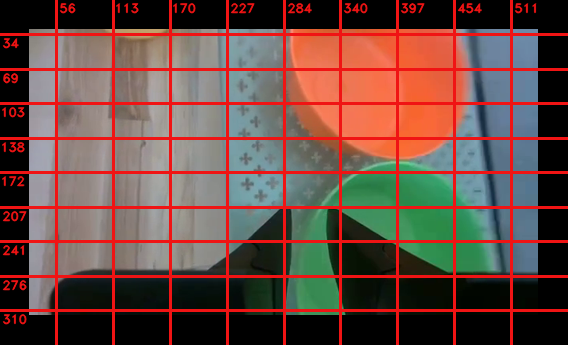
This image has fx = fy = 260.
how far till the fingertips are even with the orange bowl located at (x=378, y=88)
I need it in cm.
Around 10.7 centimeters.

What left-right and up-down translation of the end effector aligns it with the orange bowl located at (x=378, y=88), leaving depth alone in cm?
5.8 centimeters to the right and 4.8 centimeters up.

